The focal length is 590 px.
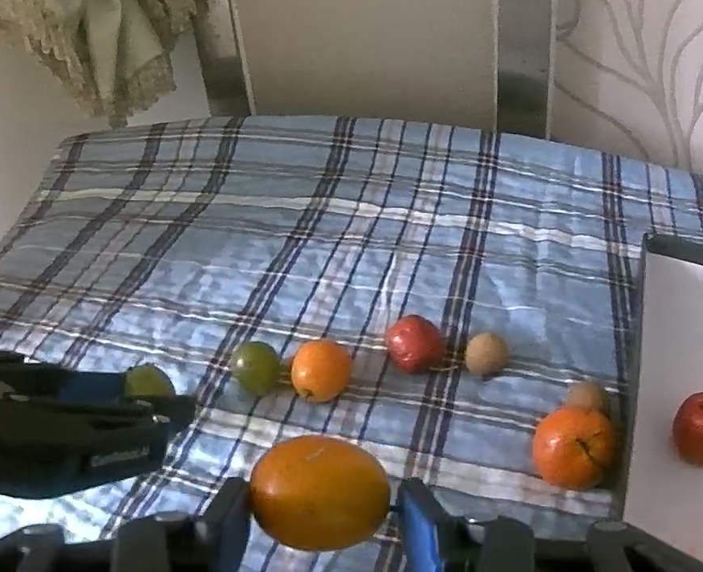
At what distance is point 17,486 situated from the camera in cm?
16.0

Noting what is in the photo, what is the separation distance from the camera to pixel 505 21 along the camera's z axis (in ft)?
1.722

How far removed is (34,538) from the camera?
0.245ft

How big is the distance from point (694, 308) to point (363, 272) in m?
0.222

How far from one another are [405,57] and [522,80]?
0.123 meters

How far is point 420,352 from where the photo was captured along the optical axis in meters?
0.311

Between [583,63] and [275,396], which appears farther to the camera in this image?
[583,63]

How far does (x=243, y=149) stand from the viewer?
1.744 feet

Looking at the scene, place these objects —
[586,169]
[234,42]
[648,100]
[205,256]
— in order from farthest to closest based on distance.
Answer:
1. [234,42]
2. [648,100]
3. [586,169]
4. [205,256]

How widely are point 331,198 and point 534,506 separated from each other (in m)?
0.303

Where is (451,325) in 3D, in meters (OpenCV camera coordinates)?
(0.060, 0.023, 0.353)

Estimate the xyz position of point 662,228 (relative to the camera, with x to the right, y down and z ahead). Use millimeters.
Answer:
(246, -50, 427)

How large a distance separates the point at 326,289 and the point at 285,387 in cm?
8.9

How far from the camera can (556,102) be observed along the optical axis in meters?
0.614

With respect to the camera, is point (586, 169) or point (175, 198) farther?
point (175, 198)

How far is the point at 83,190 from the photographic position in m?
0.551

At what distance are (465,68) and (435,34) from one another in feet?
0.151

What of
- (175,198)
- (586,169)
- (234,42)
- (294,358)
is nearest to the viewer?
(294,358)

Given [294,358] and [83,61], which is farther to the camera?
[83,61]

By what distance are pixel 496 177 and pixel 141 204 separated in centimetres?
30.9

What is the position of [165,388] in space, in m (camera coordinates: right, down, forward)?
(-0.096, 0.052, 0.297)

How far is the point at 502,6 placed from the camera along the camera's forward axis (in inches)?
20.39

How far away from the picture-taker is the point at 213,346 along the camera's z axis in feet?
1.163
